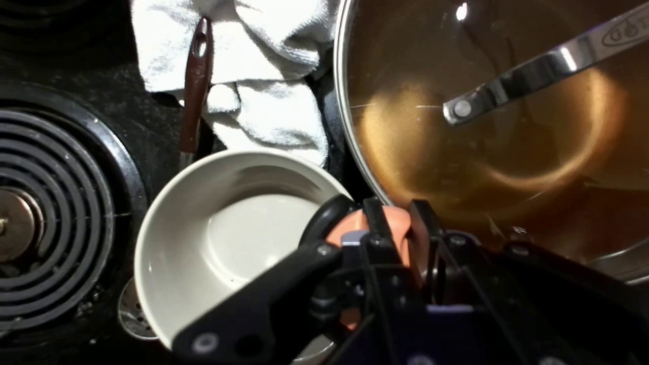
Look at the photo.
Looking at this photo, what's the depth of the white towel @ (284,114), in metres? -> 0.278
What's the distance to the white bowl @ (175,239) from the camera position, in metres? -> 0.267
More than 0.25 metres between the camera and the spot at (342,269)? -> no
Looking at this photo, what's the depth of the spot at (146,122), in metres? -> 0.308
What is the depth value of the spot at (583,67), in metres? -> 0.152
Estimate how far from the lens the spot at (423,349) is. [metres] -> 0.073
